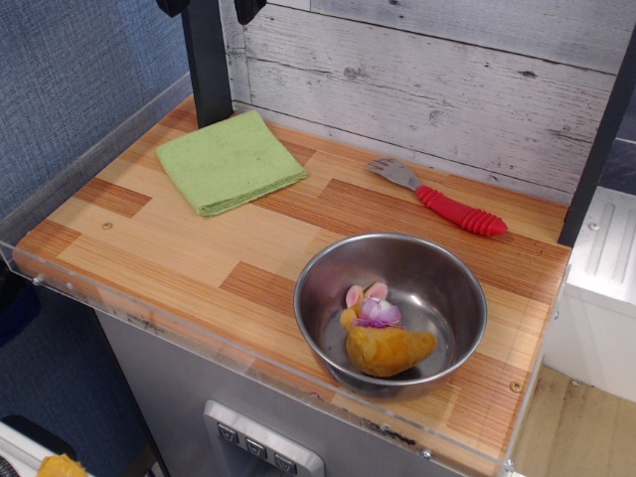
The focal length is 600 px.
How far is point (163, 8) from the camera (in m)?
0.408
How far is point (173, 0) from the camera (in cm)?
41.0
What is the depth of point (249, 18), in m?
0.391
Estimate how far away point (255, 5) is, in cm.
40.1
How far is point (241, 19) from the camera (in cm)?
39.2
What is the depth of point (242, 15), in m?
0.389
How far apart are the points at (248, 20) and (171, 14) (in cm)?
5.9
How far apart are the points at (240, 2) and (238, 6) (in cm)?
0.4
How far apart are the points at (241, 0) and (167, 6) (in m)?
0.059
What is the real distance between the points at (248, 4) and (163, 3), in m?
0.064
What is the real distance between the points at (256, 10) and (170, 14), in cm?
6.0
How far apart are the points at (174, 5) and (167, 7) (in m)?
0.008
